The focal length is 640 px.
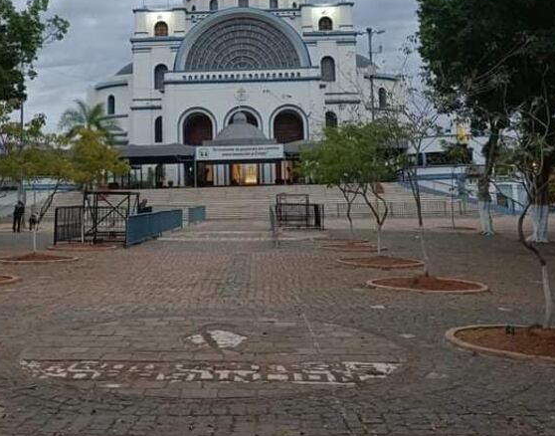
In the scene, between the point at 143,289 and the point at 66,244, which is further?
the point at 66,244

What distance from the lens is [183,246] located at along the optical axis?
2018cm

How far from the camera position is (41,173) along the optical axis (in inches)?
628

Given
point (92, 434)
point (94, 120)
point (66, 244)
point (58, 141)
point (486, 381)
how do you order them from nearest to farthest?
1. point (92, 434)
2. point (486, 381)
3. point (58, 141)
4. point (66, 244)
5. point (94, 120)

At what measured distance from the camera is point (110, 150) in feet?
127

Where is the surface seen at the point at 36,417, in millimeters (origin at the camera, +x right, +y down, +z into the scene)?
(-1687, 1394, 4485)

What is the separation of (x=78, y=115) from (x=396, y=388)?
55424mm

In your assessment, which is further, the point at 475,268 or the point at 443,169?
the point at 443,169

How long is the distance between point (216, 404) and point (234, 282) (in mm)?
6962

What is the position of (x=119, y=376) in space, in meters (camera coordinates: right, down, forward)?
(-1.36, 1.37, 5.54)

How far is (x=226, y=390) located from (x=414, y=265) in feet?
32.8

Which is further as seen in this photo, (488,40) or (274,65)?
(274,65)

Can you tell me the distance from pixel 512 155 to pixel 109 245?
50.9ft

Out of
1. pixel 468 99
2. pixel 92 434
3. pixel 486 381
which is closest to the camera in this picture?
pixel 92 434

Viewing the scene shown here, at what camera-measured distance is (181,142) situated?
67787 mm

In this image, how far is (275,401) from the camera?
491cm

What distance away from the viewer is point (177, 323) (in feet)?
25.9

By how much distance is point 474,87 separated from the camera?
1133 centimetres

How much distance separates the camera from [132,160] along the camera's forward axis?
5638 cm

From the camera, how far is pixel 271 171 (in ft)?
199

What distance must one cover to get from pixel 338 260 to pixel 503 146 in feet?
23.6

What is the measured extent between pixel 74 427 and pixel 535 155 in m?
6.58

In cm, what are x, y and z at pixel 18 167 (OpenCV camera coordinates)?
(-609, -118, 1481)
